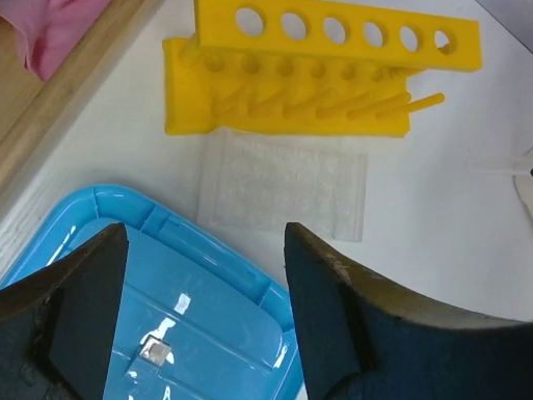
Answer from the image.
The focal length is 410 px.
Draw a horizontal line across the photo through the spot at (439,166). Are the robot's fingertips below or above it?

below

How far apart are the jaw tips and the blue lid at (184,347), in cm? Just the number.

19.4

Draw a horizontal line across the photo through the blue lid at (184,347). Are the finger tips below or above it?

above

